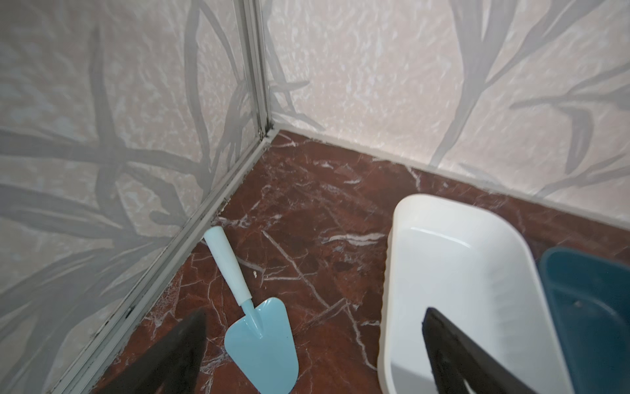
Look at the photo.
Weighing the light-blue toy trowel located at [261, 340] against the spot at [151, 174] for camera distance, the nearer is the light-blue toy trowel located at [261, 340].
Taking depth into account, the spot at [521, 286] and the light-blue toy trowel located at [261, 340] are 12.0 in apart.
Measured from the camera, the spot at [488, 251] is 12.1 in away.
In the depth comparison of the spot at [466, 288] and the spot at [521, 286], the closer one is the spot at [521, 286].
